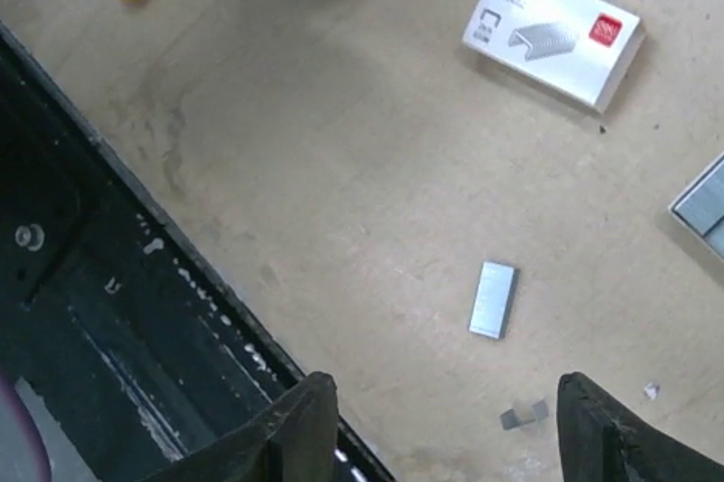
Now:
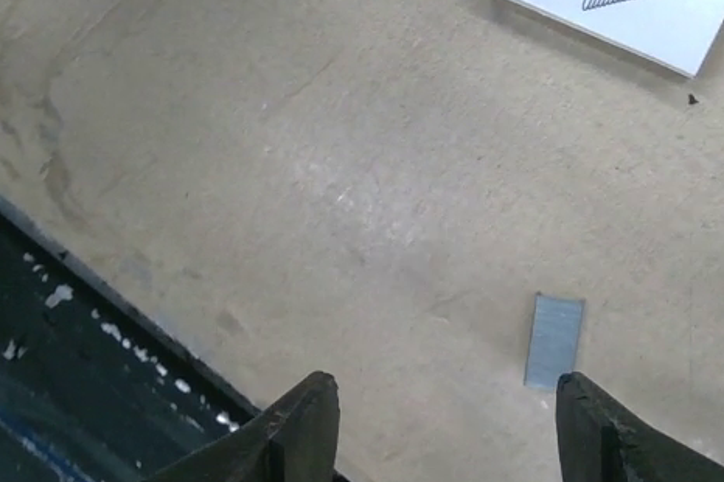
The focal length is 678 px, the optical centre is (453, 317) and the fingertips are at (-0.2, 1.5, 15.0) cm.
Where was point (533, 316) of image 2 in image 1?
[481, 280]
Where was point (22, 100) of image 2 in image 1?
[162, 107]
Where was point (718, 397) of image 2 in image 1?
[611, 353]
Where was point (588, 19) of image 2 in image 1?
[529, 67]
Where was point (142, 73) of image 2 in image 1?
[243, 94]
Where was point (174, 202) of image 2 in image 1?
[246, 183]
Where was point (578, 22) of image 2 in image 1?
[525, 69]
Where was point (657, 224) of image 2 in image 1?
[574, 216]
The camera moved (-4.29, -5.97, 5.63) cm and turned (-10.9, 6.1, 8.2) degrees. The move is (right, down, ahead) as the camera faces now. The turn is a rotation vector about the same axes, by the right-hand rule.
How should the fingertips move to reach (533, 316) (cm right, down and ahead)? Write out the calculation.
Match in image 1: (481, 280)
Lens distortion: small
With the camera's turn undone = (481, 280) rotated by (10.9, -6.1, -8.2) degrees = (393, 149)
Disparity in y = 149 - 316 = -167 px
Pixels from centre = 149 - 317 = -168 px
Depth = (focal length · move down - pixels from centre · move ahead) / disparity = (678 · (-5.97) - (-168) · 5.63) / (-167) = (-4047.66 - (-945.84)) / (-167) = -3101.82 / (-167) = 18.6 cm
Right of the camera = (x - centre x) · depth / focal length = (533 - 453) · 18.6 / 678 = 2.2 cm
Down from the camera = (y - centre y) · depth / focal length = (316 - 317) · 18.6 / 678 = 0.0 cm
From the fingertips = (right, down, depth) - fingertips = (2.2, 0.0, 18.6) - (-0.2, 1.5, 15.0) = (2.4, -1.5, 3.6) cm
Would closing now pinch that exact spot? no
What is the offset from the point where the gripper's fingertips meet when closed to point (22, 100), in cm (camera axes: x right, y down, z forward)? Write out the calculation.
Match in image 1: (162, 107)
Lens distortion: small
With the camera's turn undone = (162, 107) rotated by (10.9, -6.1, -8.2) degrees = (3, -5)
Disparity in y = -5 - 100 = -105 px
Pixels from centre = -5 - 317 = -322 px
Depth = (focal length · move down - pixels from centre · move ahead) / disparity = (678 · (-5.97) - (-322) · 5.63) / (-105) = (-4047.66 - (-1812.86)) / (-105) = -2234.8 / (-105) = 21.3 cm
Right of the camera ≈ -13.8 cm
Down from the camera ≈ -6.9 cm
From the fingertips = (right, down, depth) - fingertips = (-13.8, -6.9, 21.3) - (-0.2, 1.5, 15.0) = (-13.6, -8.4, 6.3) cm
Would closing now pinch that exact spot? no
